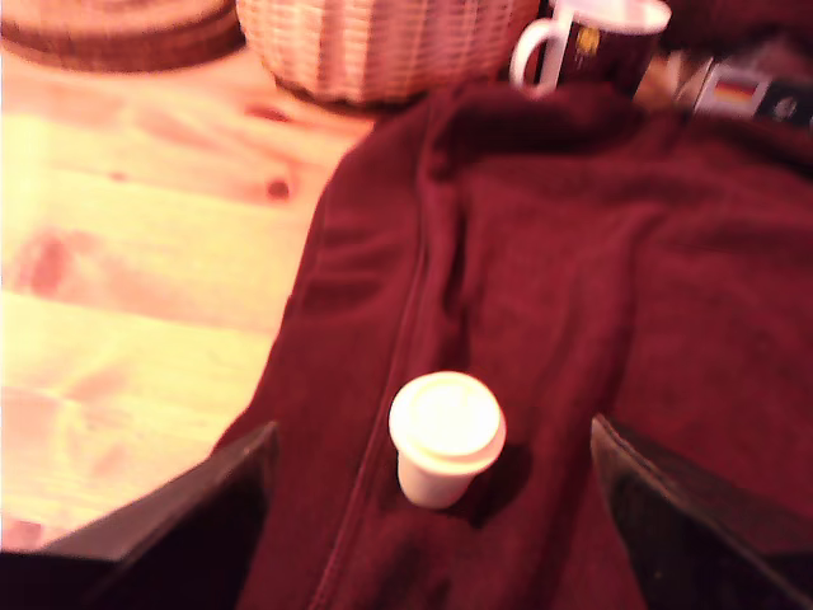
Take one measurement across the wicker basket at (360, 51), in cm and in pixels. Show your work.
Actual size ≈ 18.0 cm
Edge pixels: (255, 52), (511, 52)
Size in the image = 511 - 255 = 256 px
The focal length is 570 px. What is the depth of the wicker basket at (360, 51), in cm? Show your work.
Depth = focal length × actual size / size in the image = 570 × 18.0 / 256 = 40.1 cm
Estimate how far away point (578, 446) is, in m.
0.225
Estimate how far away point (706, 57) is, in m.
0.421
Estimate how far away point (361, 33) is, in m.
0.365
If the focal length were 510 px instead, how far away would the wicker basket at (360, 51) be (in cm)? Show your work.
Depth = focal length × actual size / size in the image = 510 × 18.0 / 256 = 35.9 cm
